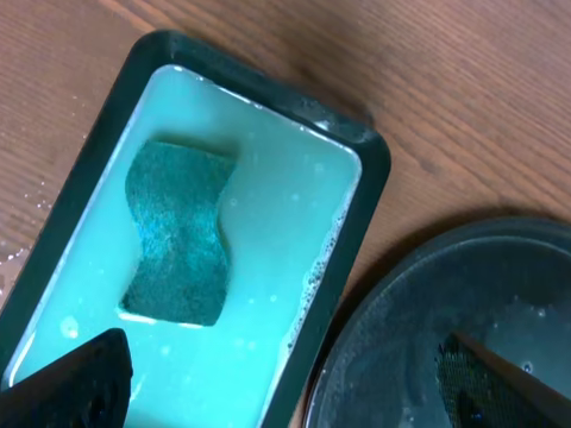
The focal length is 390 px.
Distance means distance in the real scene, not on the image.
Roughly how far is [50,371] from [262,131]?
0.777 ft

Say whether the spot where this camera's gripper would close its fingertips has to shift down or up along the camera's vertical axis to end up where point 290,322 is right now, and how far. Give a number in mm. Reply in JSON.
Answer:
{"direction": "down", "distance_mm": 47}

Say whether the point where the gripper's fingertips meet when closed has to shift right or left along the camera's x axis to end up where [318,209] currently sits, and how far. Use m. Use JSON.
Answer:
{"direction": "right", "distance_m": 0.026}

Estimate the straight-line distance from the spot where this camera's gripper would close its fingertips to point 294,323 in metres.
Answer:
0.198

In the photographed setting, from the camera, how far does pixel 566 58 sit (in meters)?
0.356

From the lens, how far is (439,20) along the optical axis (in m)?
0.330

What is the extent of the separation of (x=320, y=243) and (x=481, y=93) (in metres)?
0.197

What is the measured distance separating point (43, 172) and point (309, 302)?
208 mm

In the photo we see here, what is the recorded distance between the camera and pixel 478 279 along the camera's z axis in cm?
31.9

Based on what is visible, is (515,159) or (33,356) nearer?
(33,356)

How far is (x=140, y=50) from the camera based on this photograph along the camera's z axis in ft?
0.853

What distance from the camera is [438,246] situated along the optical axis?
1.001 ft

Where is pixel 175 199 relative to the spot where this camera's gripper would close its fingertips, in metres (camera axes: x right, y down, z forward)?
(-0.071, -0.044, 0.158)

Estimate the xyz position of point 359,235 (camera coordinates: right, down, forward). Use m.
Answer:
(0.055, 0.016, 0.289)

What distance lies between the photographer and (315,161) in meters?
0.295

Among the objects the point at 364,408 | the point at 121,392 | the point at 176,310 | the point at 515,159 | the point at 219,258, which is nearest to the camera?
the point at 121,392

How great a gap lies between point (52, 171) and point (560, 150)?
1.381 feet

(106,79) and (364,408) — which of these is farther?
(364,408)

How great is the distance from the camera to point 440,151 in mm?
324

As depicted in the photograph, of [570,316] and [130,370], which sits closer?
[130,370]

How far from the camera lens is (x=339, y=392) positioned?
292 millimetres

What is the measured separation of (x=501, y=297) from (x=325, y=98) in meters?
0.223

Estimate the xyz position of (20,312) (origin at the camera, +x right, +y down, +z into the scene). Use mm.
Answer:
(-171, 63, 247)

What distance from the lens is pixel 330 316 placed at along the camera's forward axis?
0.905 ft

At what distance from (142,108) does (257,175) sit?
0.307 feet

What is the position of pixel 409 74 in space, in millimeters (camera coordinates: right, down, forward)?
(104, -117, 322)

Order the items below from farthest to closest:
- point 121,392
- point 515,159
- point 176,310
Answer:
point 515,159
point 176,310
point 121,392
